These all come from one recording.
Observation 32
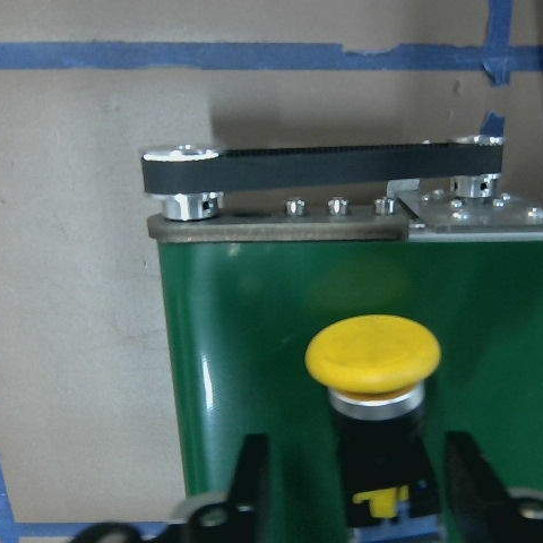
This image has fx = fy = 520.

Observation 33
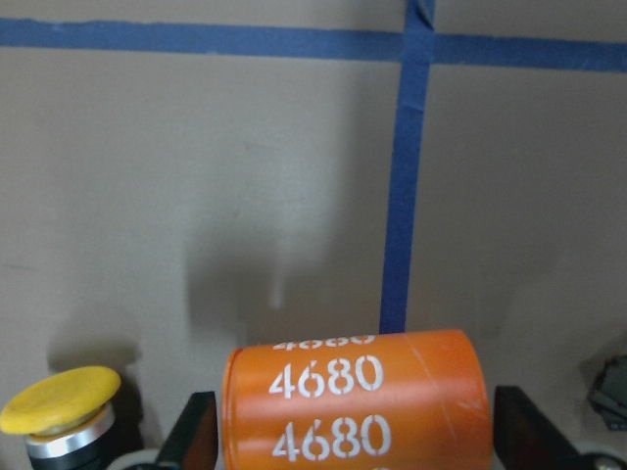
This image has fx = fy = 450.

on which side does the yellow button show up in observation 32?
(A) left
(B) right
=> B
